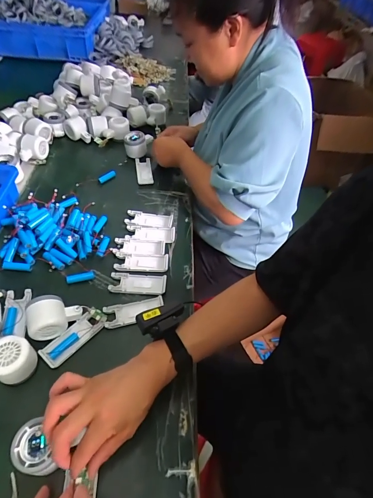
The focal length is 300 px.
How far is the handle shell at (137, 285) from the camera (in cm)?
56.8
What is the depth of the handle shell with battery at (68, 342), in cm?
49.0
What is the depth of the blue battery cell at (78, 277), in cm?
57.3
